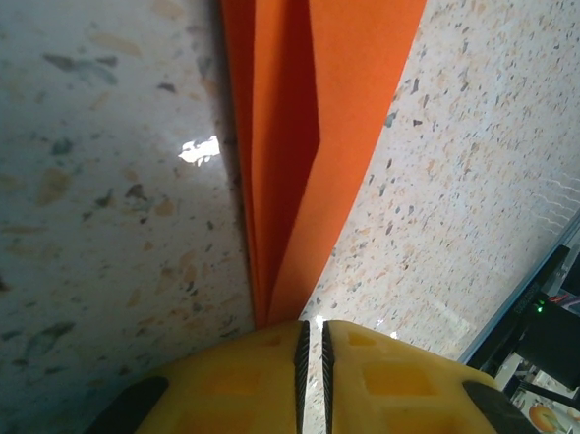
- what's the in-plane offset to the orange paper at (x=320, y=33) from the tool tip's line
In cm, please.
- 0.1 cm right; 6.9 cm up
